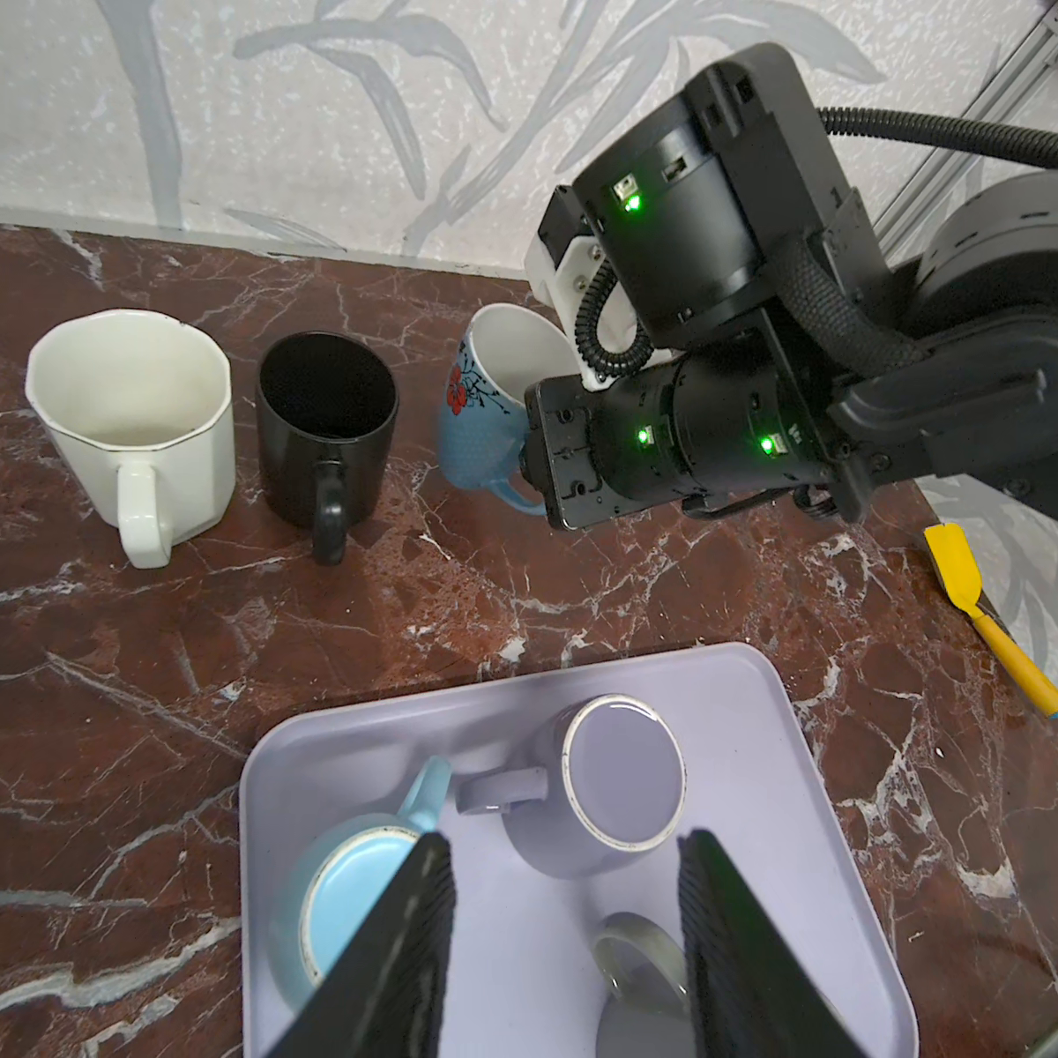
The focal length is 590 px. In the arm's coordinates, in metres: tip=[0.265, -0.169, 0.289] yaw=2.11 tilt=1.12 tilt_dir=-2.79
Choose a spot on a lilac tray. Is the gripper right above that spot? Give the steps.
Lilac tray: at (337, 762)
Where the gripper would land: (365, 946)
Gap right in the picture ≈ -0.031 m
Gap up in the picture ≈ 0.083 m
Picture right, in the arm's axes = (cos(yaw), sin(yaw)) = (cos(2.11), sin(2.11)) = (-0.513, 0.858)
Picture up, in the arm's axes = (-sin(yaw), cos(yaw)) = (-0.858, -0.513)
Move = gap right × picture right + gap up × picture up = -0.031 × (-0.513, 0.858) + 0.083 × (-0.858, -0.513) = (-0.055, -0.069) m
New position = tip + move = (0.265, -0.169) + (-0.055, -0.069) = (0.210, -0.238) m
Distance to move = √((-0.055)² + (-0.069)²) = 0.088 m
Lined up (within 0.02 m)? 0.088 ≥ 0.02, so no
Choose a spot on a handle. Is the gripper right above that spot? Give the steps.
Handle: at (143, 526)
Where the gripper would land: (365, 946)
Gap right in the picture ≈ -0.137 m
Gap up in the picture ≈ 0.147 m
Picture right, in the arm's axes = (cos(yaw), sin(yaw)) = (cos(2.11), sin(2.11)) = (-0.513, 0.858)
Picture up, in the arm's axes = (-sin(yaw), cos(yaw)) = (-0.858, -0.513)
Move = gap right × picture right + gap up × picture up = -0.137 × (-0.513, 0.858) + 0.147 × (-0.858, -0.513) = (-0.056, -0.193) m
New position = tip + move = (0.265, -0.169) + (-0.056, -0.193) = (0.209, -0.362) m
Distance to move = √((-0.056)² + (-0.193)²) = 0.201 m
Lined up (within 0.02 m)? 0.201 ≥ 0.02, so no
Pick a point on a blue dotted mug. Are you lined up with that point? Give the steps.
Blue dotted mug: at (513, 350)
Where the gripper would land: (365, 946)
Gap right in the picture ≈ 0.026 m
Gap up in the picture ≈ 0.304 m
Picture right, in the arm's axes = (cos(yaw), sin(yaw)) = (cos(2.11), sin(2.11)) = (-0.513, 0.858)
Picture up, in the arm's axes = (-sin(yaw), cos(yaw)) = (-0.858, -0.513)
Move = gap right × picture right + gap up × picture up = 0.026 × (-0.513, 0.858) + 0.304 × (-0.858, -0.513) = (-0.274, -0.134) m
New position = tip + move = (0.265, -0.169) + (-0.274, -0.134) = (-0.009, -0.303) m
Distance to move = √((-0.274)² + (-0.134)²) = 0.305 m
Lined up (within 0.02 m)? 0.305 ≥ 0.02, so no
